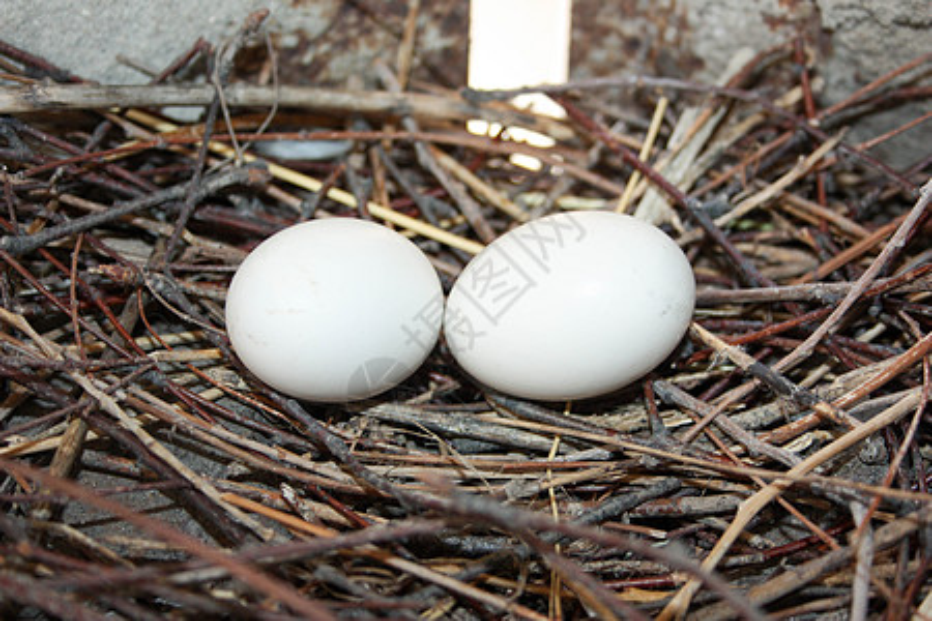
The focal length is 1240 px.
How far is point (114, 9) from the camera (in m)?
0.215
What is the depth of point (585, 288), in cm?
18.8
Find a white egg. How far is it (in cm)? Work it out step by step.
Location: (570, 307)
Edge pixels: (446, 336), (692, 276)
Size in pixels = √((692 − 446)² + (336 − 276)²) = 253 px
Actual size ≈ 3.9 cm
Distance = focal length × actual size ÷ size in pixels = 1240 × 3.9 ÷ 253 = 19.1 cm
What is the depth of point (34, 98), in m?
0.206
